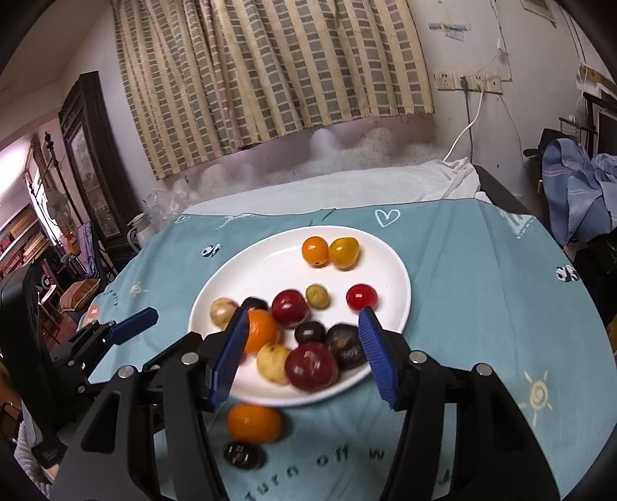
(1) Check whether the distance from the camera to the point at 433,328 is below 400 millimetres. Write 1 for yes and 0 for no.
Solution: 1
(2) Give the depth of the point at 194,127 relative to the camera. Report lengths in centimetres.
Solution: approx. 98 centimetres
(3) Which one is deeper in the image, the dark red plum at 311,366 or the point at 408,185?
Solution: the point at 408,185
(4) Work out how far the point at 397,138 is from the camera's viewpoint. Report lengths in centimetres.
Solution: approx. 89 centimetres
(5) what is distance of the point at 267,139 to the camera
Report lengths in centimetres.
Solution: approx. 83 centimetres
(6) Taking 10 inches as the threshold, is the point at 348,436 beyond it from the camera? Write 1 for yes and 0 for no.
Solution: 0
